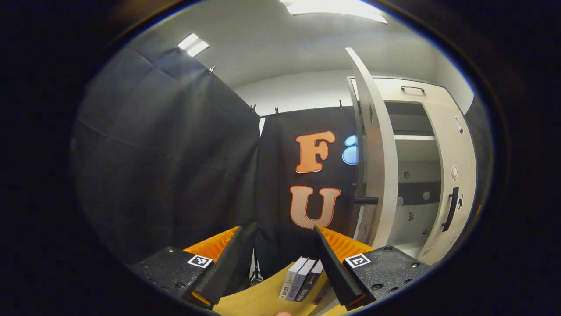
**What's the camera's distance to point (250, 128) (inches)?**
Roughly 37.2 inches.

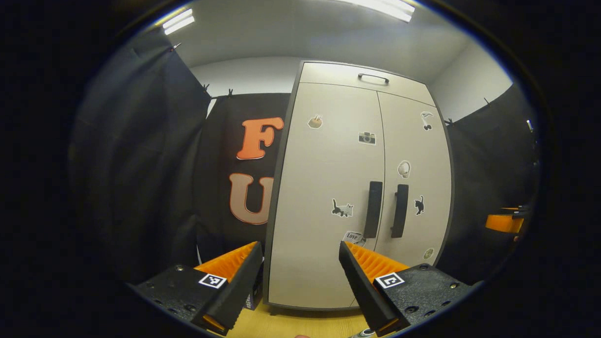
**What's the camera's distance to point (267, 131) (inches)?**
Roughly 36.6 inches.

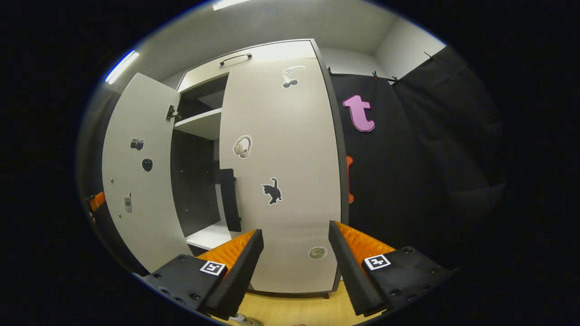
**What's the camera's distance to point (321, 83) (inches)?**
Roughly 11.0 inches.

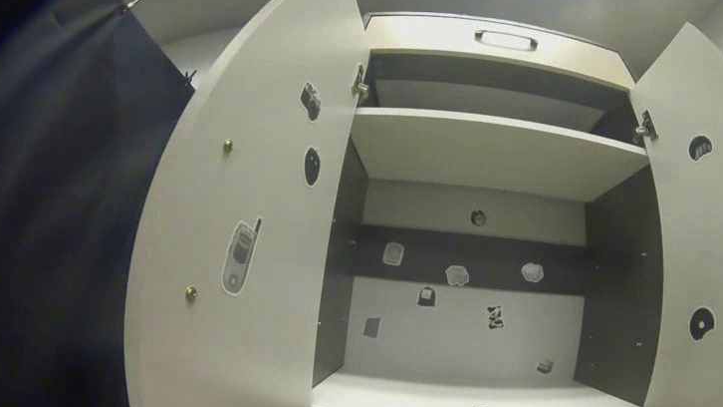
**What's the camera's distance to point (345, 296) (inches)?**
Roughly 22.3 inches.

